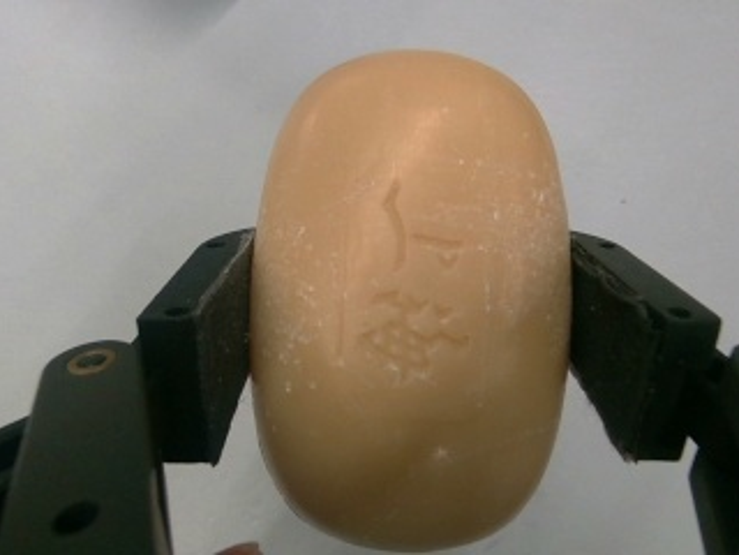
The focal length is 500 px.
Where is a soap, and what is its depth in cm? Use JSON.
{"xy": [412, 260], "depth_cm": 7.7}
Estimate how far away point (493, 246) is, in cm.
8.0
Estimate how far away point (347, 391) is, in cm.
7.7
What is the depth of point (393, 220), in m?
0.078
